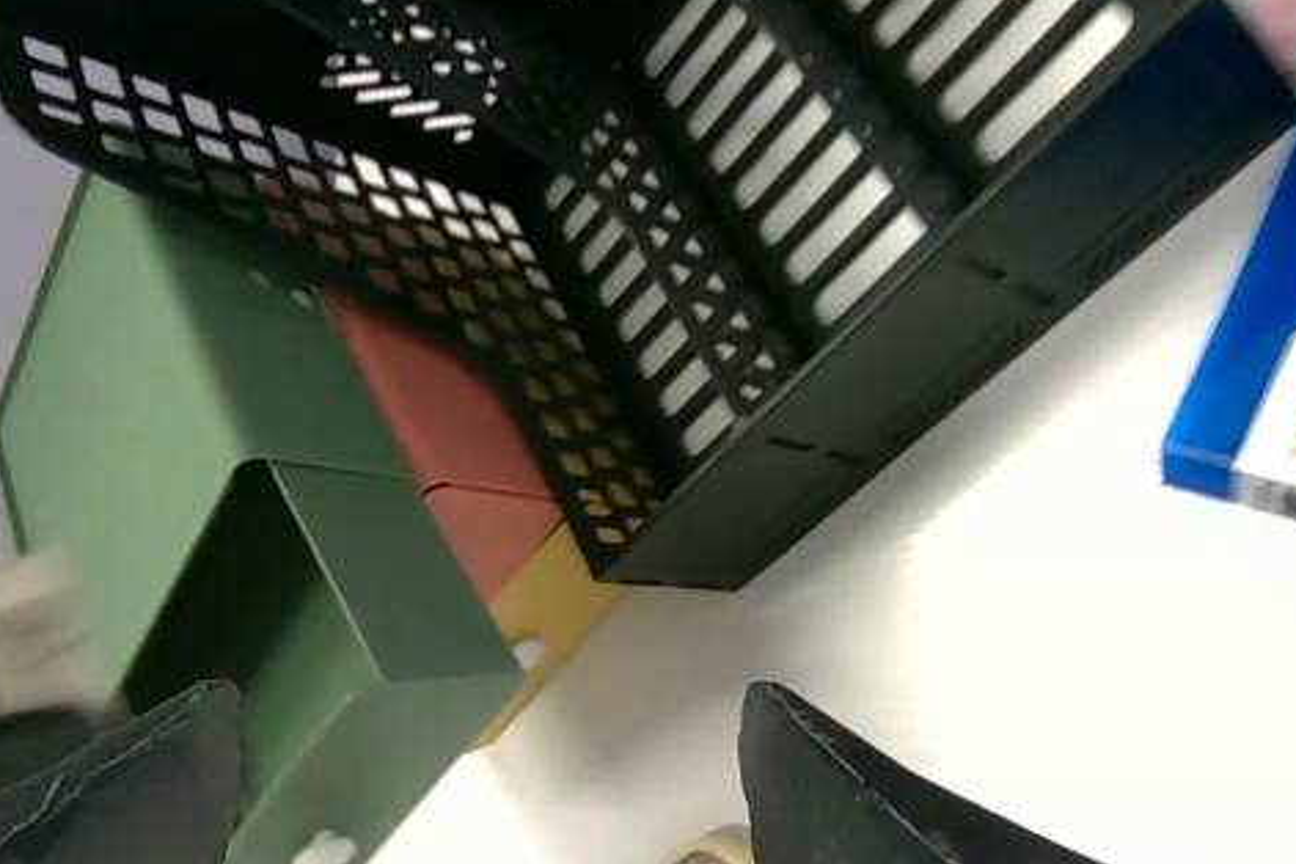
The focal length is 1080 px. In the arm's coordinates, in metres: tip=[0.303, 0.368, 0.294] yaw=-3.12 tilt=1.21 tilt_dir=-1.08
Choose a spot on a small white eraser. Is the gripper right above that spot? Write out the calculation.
Small white eraser: pixel (15, 614)
Spot straight below the gripper: (1215, 700)
Gap right in the picture ≈ -0.106 m
Gap up in the picture ≈ 0.017 m
Picture right, in the arm's axes = (cos(yaw), sin(yaw)) = (cos(-3.12), sin(-3.12)) = (-1.000, -0.022)
Picture up, in the arm's axes = (-sin(yaw), cos(yaw)) = (0.022, -1.000)
Move = gap right * picture right + gap up * picture up = -0.106 * (-1.000, -0.022) + 0.017 * (0.022, -1.000) = (0.106, -0.015) m
New position = tip + move = (0.303, 0.368) + (0.106, -0.015) = (0.409, 0.353) m
Distance to move = sqrt(0.106^2 + (-0.015)^2) = 0.107 m
Lined up (within 0.02 m)? 0.107 >= 0.02, so no
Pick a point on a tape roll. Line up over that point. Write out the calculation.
Tape roll: pixel (725, 854)
Spot straight below the gripper: (1215, 700)
Gap right in the picture ≈ -0.176 m
Gap up in the picture ≈ -0.062 m
Picture right, in the arm's axes = (cos(yaw), sin(yaw)) = (cos(-3.12), sin(-3.12)) = (-1.000, -0.022)
Picture up, in the arm's axes = (-sin(yaw), cos(yaw)) = (0.022, -1.000)
Move = gap right * picture right + gap up * picture up = -0.176 * (-1.000, -0.022) + (-0.062) * (0.022, -1.000) = (0.175, 0.066) m
New position = tip + move = (0.303, 0.368) + (0.175, 0.066) = (0.478, 0.434) m
Distance to move = sqrt(0.175^2 + 0.066^2) = 0.187 m
Lined up before the move (within 0.02 m)? 0.187 >= 0.02, so no
